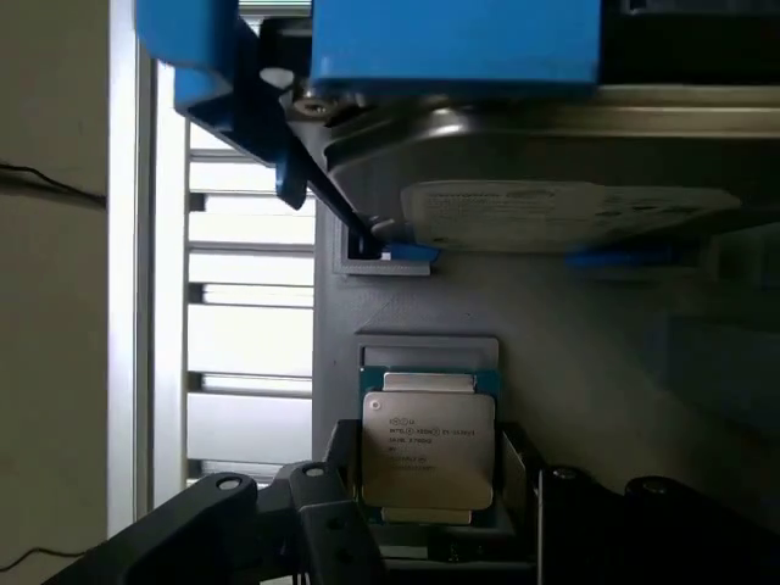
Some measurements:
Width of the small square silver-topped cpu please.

The estimated width of the small square silver-topped cpu is 0.039 m.

